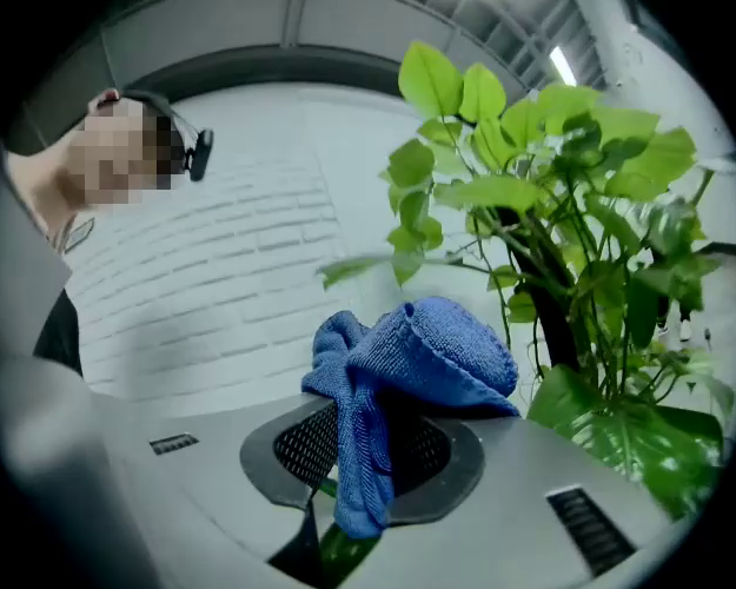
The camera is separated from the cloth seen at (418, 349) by 0.076m.
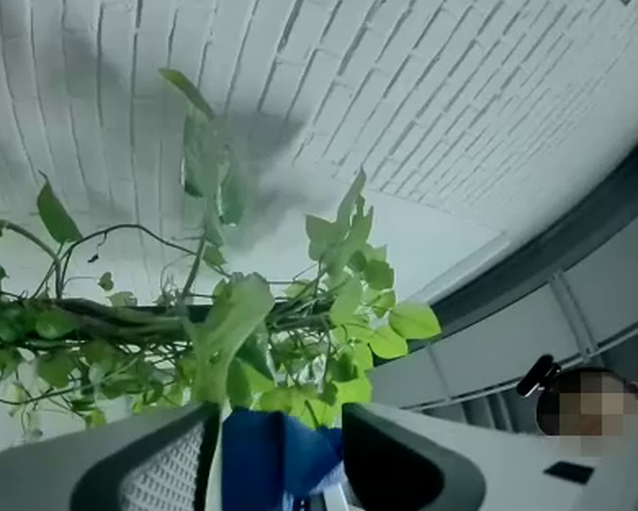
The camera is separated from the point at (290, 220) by 0.840m.
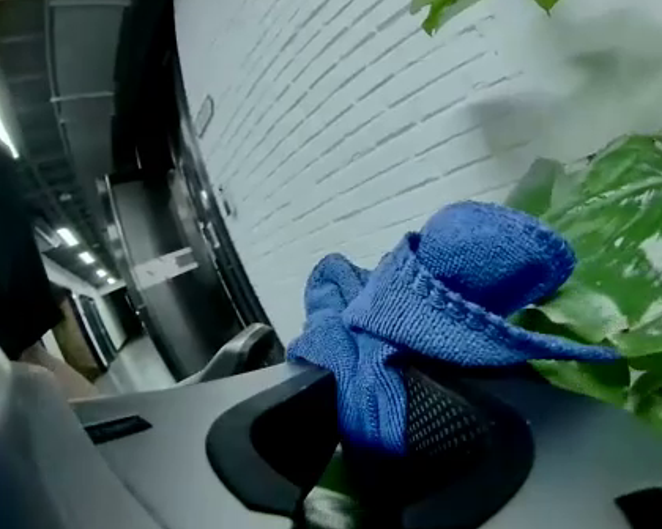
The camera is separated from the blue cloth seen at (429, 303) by 0.077m.
